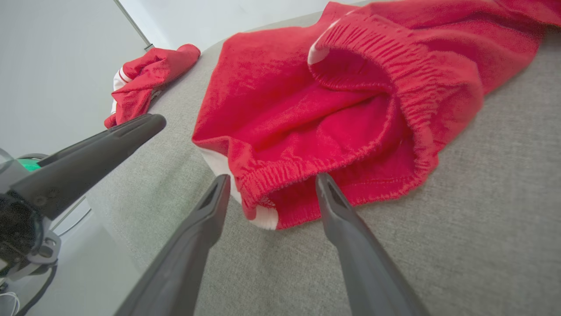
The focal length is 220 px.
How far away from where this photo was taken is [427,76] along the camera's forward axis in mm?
93

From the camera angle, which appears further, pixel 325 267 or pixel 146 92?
pixel 146 92

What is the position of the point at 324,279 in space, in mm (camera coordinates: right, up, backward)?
(23, -55, -111)

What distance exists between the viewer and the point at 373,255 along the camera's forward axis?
0.07 m

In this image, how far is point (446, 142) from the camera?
11.0 centimetres

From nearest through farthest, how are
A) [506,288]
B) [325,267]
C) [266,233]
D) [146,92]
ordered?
1. [506,288]
2. [325,267]
3. [266,233]
4. [146,92]

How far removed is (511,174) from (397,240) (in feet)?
0.19

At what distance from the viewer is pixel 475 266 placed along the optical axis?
8.4 cm

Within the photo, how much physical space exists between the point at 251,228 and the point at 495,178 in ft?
0.45

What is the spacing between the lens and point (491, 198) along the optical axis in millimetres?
92

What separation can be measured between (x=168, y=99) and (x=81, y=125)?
79.7 cm

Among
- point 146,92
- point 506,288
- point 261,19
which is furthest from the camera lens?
point 261,19

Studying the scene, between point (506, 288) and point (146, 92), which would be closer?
point (506, 288)

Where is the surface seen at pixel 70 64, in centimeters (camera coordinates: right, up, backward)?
(-80.2, 41.6, -76.4)

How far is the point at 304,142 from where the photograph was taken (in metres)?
0.15

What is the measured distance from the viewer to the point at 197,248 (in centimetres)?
7.4

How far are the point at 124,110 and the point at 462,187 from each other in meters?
0.43

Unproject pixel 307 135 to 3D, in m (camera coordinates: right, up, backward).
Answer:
(0.018, 0.028, -0.156)

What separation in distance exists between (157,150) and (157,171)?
40mm

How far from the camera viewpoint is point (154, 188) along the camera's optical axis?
23.2cm

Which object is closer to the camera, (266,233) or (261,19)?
(266,233)

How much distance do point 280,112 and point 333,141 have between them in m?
0.05

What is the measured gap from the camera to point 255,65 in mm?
158
